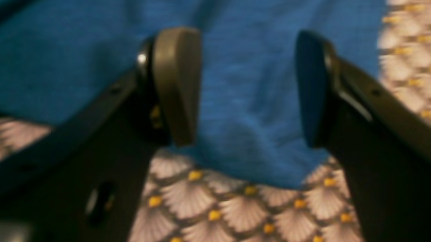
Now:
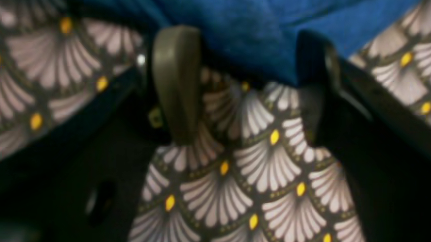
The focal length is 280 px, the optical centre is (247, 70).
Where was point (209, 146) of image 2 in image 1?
[228, 239]
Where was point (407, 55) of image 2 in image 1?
hidden
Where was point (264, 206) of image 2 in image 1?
out of view
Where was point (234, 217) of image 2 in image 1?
out of view
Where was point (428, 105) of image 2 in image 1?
hidden
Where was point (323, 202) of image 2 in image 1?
out of view
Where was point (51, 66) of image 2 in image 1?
hidden
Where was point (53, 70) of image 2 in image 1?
hidden
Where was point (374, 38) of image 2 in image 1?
hidden
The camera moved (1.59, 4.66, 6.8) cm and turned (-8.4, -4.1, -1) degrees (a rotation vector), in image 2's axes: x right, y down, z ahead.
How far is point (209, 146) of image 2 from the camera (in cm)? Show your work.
Match in image 1: (228, 239)
Lens distortion: small
With the camera's turn undone = (228, 239) rotated by (8.4, 4.1, 1) degrees = (246, 187)
Shift in y = 187 - 146 = 41 px
Pixels from centre = 187 - 70 = 117 px
Depth = (focal length * move down - pixels from centre * move ahead) / shift = (280 * 4.66 - 117 * 6.8) / 41 = (1304.8 - 795.6) / 41 = 509.2 / 41 = 12.4 cm
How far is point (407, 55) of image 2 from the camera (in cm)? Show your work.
Match in image 1: hidden, so can't triangulate
Depth: about 14.2 cm
